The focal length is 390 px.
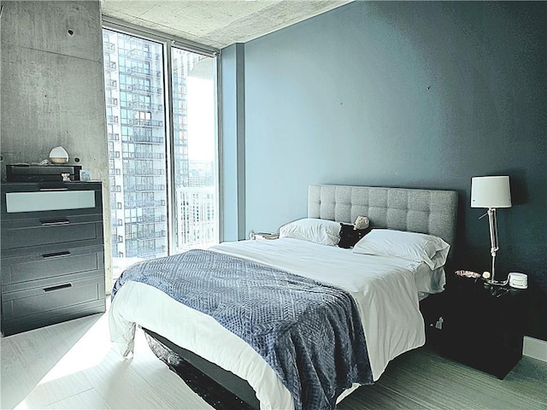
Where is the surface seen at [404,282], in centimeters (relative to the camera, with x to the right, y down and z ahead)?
(87, 52, 262)

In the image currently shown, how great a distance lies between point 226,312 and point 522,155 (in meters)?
2.43

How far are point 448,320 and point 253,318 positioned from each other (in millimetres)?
1632

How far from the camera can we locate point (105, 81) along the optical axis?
4.41m

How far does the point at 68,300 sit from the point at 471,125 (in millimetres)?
3763

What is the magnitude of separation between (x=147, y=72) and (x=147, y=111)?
478 mm

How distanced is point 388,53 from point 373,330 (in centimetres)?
262

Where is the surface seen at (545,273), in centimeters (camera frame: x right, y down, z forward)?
(198, 50, 285)

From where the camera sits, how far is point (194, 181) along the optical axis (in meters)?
5.36

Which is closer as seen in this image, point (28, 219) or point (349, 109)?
point (28, 219)

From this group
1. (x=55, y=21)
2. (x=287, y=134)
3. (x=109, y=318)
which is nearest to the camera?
(x=109, y=318)

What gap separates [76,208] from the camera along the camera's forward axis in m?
3.54

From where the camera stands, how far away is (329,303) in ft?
6.80

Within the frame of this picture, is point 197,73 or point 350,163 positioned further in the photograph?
point 197,73

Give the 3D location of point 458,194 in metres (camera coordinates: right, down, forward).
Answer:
(1.52, -0.09, 3.23)

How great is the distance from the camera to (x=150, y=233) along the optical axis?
493 cm

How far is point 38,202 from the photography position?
3.31m

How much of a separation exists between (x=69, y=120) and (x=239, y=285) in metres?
2.77

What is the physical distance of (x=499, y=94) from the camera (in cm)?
299

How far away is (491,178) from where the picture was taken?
9.21 feet

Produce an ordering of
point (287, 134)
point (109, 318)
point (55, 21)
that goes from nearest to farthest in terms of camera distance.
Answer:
point (109, 318) < point (55, 21) < point (287, 134)

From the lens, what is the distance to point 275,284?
2338mm
